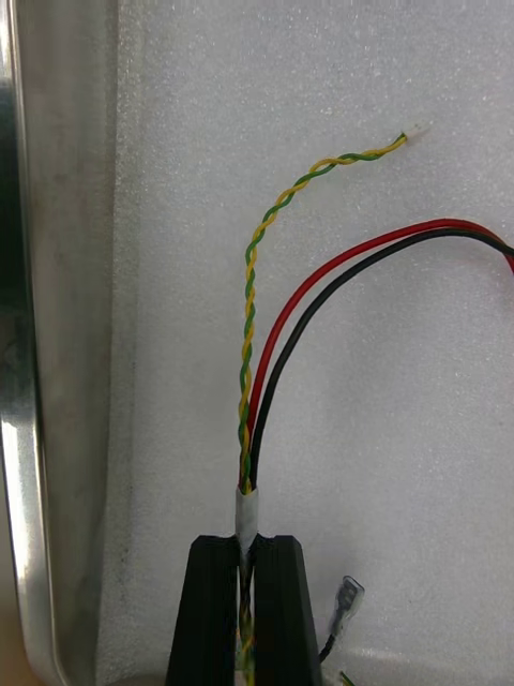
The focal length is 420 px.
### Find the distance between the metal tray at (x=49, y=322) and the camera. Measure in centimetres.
9.9

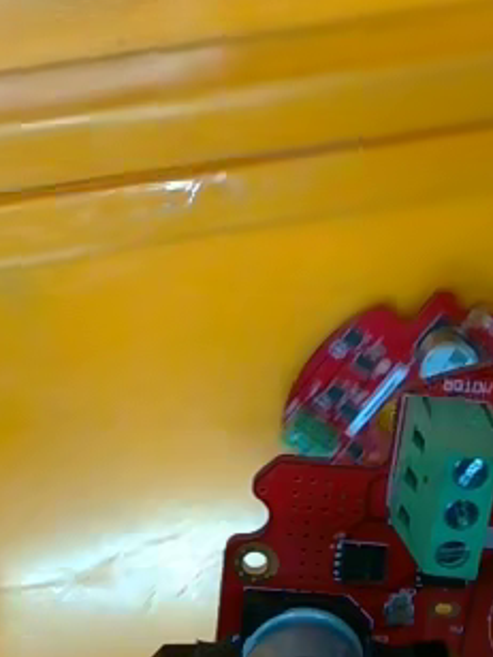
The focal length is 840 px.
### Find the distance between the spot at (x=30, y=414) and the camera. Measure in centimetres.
28.1

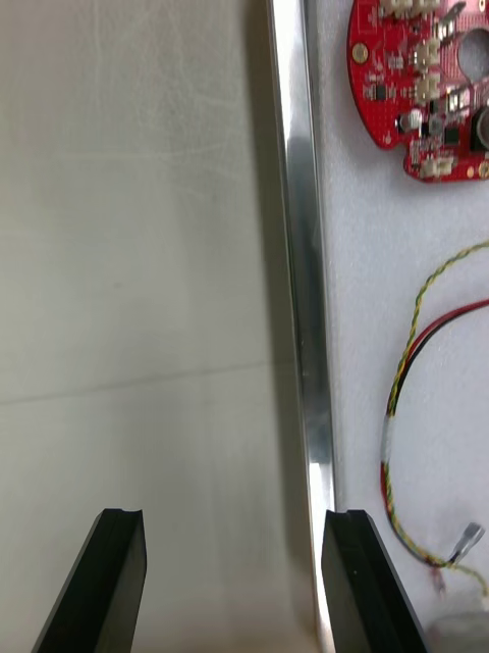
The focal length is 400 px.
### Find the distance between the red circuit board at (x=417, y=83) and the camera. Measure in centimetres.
15.6

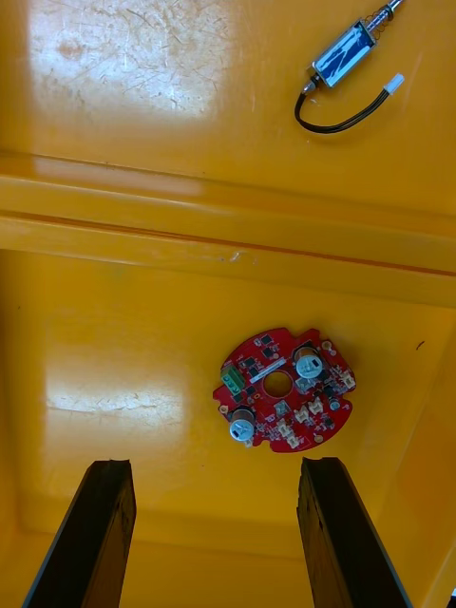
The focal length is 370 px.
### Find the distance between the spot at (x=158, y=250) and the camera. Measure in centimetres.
16.6

